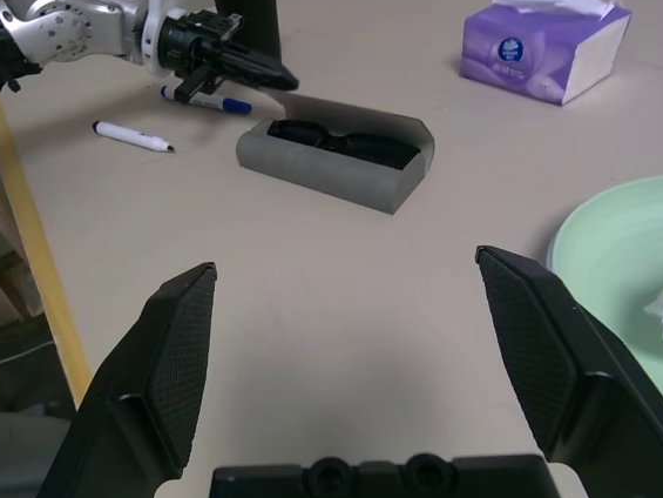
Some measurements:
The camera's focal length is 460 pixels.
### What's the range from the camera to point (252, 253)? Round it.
33 cm.

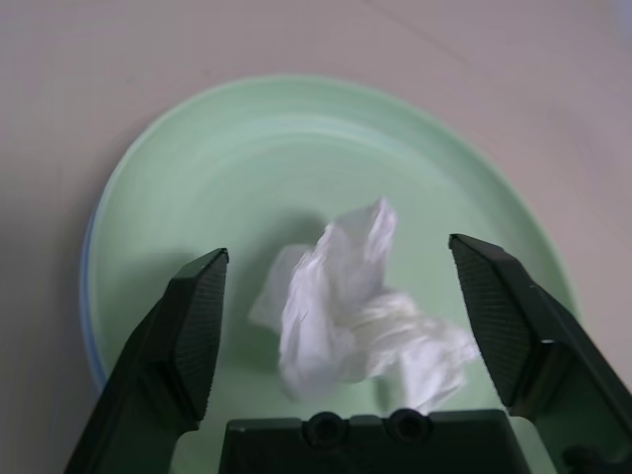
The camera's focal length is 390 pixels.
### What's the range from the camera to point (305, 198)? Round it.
18 cm.

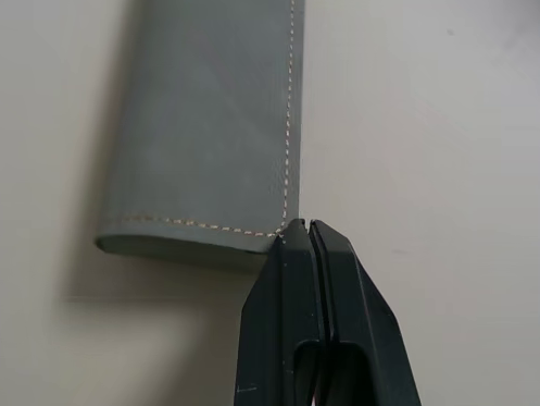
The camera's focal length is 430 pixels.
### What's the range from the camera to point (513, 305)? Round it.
17 cm.

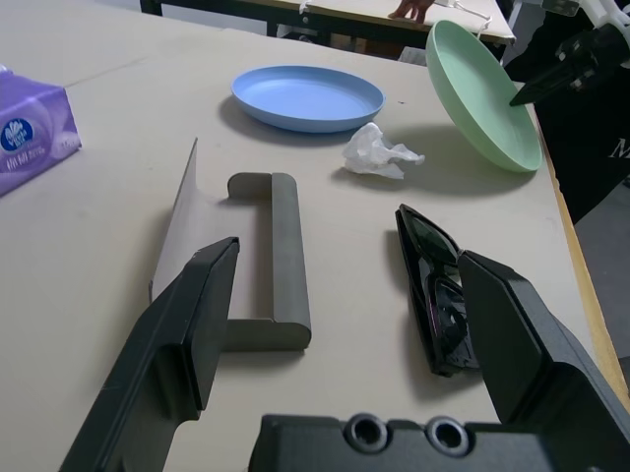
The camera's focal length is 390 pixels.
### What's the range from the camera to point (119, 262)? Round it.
27 cm.

